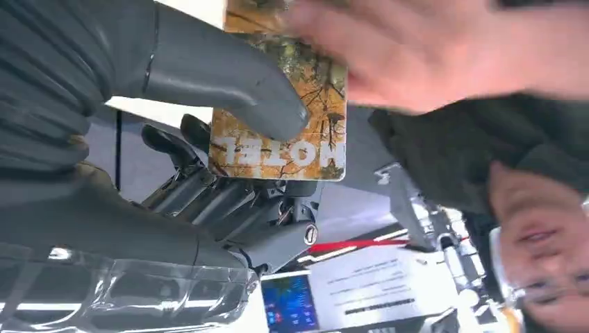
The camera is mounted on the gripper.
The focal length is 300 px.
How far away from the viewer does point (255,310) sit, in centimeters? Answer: Point (255,310) sits about 371.1 centimeters away.
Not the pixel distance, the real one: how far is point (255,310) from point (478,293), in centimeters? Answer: About 289.8 centimeters, straight-line.
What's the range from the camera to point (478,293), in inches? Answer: 56.7 inches, roughly.
